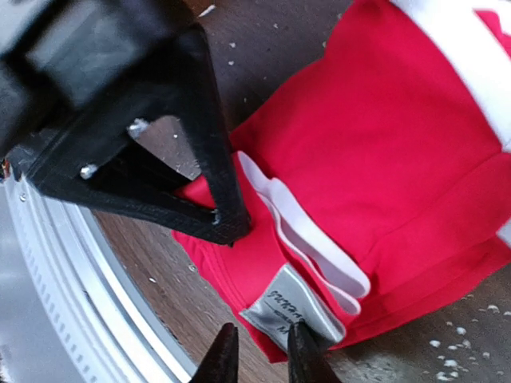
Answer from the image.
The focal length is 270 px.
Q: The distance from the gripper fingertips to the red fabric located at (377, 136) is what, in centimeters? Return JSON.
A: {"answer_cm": 8.5}
